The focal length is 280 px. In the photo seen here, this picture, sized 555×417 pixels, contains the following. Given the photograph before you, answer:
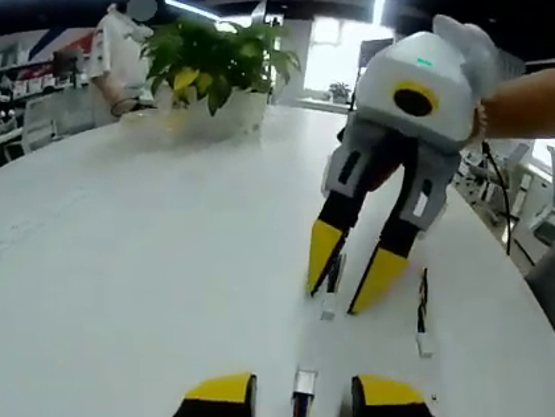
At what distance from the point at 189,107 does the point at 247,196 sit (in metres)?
0.36

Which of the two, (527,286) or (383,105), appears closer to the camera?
(383,105)

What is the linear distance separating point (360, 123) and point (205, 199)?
202mm

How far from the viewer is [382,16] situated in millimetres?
3797

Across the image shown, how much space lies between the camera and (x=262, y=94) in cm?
60.7

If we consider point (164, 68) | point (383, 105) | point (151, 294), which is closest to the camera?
point (383, 105)

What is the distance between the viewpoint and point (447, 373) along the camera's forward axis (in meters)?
0.12

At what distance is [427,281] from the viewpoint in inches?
8.22

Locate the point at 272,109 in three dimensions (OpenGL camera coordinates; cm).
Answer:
(-3.4, 53.8, -145.1)

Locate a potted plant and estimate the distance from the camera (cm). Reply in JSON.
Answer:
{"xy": [213, 64], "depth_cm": 53.0}

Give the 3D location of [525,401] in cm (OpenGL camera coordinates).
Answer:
(15.7, -11.8, -9.0)

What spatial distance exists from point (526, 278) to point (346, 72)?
486.2 cm

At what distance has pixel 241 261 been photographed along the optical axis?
0.22 meters

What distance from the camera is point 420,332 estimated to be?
154mm

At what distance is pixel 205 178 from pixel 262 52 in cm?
34.8

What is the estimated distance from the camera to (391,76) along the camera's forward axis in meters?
0.13

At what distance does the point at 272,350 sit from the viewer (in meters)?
0.14

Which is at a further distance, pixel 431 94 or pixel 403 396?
pixel 431 94
